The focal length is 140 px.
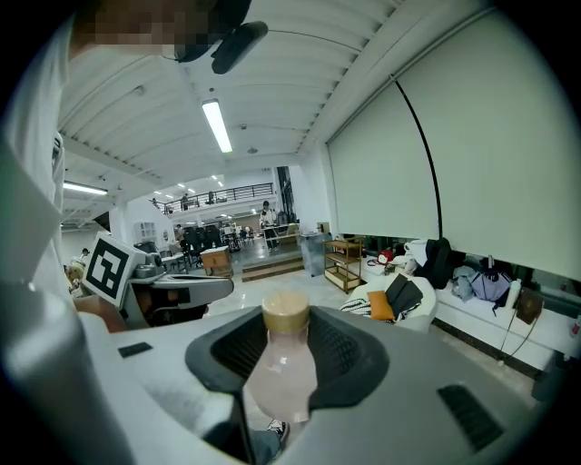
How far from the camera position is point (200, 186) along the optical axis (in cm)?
427.7

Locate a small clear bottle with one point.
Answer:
[280,367]

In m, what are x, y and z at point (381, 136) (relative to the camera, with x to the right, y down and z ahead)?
(1.095, -1.212, 1.259)

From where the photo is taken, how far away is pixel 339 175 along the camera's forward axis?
7.411 feet

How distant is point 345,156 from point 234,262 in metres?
3.531

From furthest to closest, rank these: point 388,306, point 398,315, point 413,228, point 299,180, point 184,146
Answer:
point 299,180 → point 184,146 → point 413,228 → point 388,306 → point 398,315

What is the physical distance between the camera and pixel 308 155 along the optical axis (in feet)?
9.345

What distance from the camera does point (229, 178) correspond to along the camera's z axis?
14.765ft

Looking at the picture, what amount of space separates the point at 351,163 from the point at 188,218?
5443 millimetres

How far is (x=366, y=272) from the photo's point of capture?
176.0 cm

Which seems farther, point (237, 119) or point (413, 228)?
point (237, 119)

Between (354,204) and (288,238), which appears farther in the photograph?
(288,238)

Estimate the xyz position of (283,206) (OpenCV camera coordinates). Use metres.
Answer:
(-0.257, -1.089, 4.827)

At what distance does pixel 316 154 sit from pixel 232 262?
10.970 ft

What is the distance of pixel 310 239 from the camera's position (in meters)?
2.433

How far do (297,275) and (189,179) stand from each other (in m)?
3.369

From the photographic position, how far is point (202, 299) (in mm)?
154

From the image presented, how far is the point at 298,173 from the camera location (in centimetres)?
357.0
